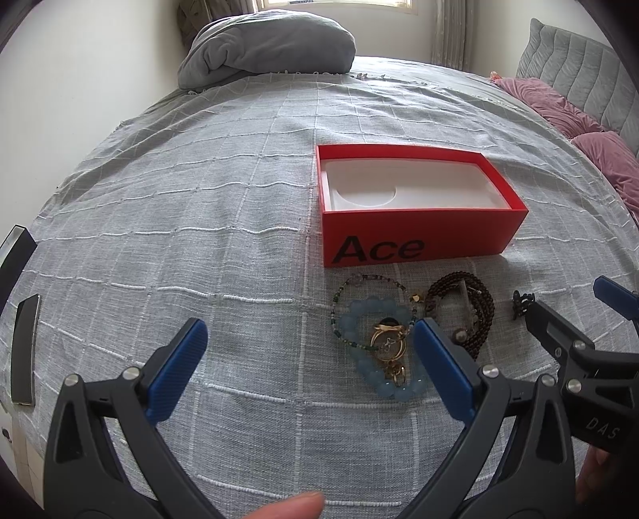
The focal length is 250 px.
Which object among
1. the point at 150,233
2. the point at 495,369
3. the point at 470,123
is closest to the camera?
the point at 495,369

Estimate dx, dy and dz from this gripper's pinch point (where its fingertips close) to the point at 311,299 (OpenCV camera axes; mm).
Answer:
(2, -1, 44)

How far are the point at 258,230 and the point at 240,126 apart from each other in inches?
10.35

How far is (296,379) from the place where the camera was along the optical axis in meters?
0.14

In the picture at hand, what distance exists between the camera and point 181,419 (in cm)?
12.1

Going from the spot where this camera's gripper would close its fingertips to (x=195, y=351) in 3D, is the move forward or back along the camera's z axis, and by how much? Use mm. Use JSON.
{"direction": "back", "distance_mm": 36}

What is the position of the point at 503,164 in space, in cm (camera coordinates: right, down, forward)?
(28.9, -12.9, 26.3)

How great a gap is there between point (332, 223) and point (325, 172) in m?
0.07

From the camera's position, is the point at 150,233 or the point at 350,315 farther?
the point at 150,233

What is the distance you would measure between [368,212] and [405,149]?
4.14 inches

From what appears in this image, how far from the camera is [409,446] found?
104 millimetres

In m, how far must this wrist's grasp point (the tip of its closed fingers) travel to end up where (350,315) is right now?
0.05

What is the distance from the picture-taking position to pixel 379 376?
0.450ft

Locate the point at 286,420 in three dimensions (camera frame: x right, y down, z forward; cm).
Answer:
(-1.4, 10.2, 12.3)

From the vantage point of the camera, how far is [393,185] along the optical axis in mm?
190

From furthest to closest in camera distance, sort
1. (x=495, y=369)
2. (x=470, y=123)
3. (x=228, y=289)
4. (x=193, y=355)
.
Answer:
(x=470, y=123) → (x=228, y=289) → (x=193, y=355) → (x=495, y=369)

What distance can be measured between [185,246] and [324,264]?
0.439 ft

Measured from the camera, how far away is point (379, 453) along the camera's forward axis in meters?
0.10

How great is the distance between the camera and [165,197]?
0.887 feet

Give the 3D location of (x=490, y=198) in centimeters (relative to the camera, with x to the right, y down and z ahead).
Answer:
(16.6, -4.9, 17.7)

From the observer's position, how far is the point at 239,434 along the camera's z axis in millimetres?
117

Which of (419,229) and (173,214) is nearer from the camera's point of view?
(419,229)

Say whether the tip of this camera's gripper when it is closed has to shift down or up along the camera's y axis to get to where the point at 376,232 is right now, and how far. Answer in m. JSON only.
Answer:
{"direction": "up", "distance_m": 0.048}

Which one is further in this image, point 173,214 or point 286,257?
point 173,214

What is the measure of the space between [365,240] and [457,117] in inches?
16.53

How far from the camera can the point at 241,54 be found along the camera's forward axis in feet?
1.74

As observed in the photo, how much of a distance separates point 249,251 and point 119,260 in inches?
6.23
